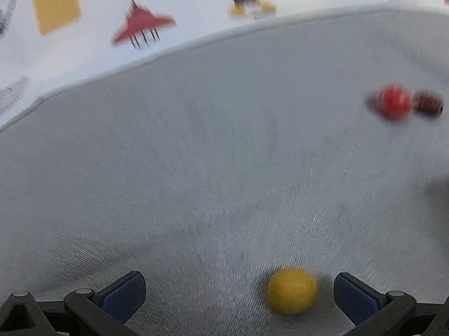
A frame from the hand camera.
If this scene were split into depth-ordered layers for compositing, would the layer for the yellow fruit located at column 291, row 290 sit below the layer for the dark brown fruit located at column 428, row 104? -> no
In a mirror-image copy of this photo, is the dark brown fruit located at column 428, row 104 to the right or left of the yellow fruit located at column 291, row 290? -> left
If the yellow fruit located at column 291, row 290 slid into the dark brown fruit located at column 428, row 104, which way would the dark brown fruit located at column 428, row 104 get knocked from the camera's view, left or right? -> right
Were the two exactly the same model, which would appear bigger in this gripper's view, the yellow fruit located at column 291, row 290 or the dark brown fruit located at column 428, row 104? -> the yellow fruit
